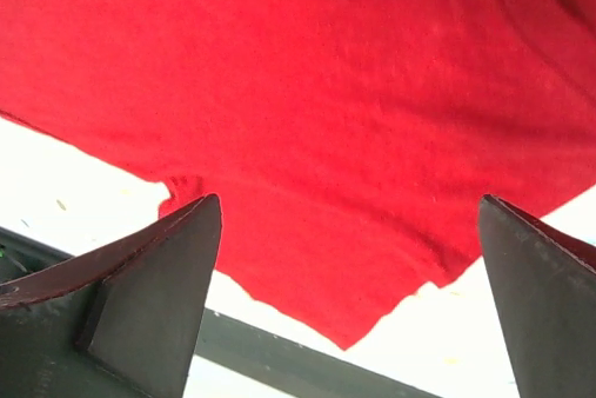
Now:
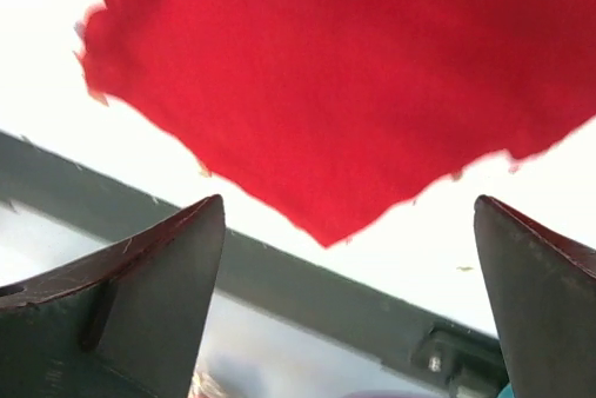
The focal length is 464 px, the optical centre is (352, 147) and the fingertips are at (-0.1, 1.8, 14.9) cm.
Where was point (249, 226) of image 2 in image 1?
[286, 332]
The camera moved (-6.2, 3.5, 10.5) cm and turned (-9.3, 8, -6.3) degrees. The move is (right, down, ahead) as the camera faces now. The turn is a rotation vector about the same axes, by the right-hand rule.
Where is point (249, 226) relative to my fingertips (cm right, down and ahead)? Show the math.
In image 1: (286, 332)
Lens distortion: small
Corrected for the turn = (286, 332) rotated by (9.3, -8, 6.3) degrees = (207, 242)
Disparity in x = 207 − 249 = -42 px
Pixels from centre = 207 − 352 = -145 px
Depth = (focal length × move right − pixels from centre × move ahead) ÷ disparity = (464 × (-6.2) − (-145) × 10.5) ÷ (-42) = (-2876.8 − (-1522.5)) ÷ (-42) = -1354.3 ÷ (-42) = 32.2 cm
Right of the camera = (x − centre x) × depth ÷ focal length = (249 − 352) × 32.2 ÷ 464 = -7.1 cm
Down from the camera = (y − centre y) × depth ÷ focal length = (226 − 147) × 32.2 ÷ 464 = 5.5 cm
From the fingertips = (right, down, depth) − fingertips = (-7.1, 5.5, 32.2) − (-0.1, 1.8, 14.9) = (-7.0, 3.7, 17.3) cm
Between the fingers? no
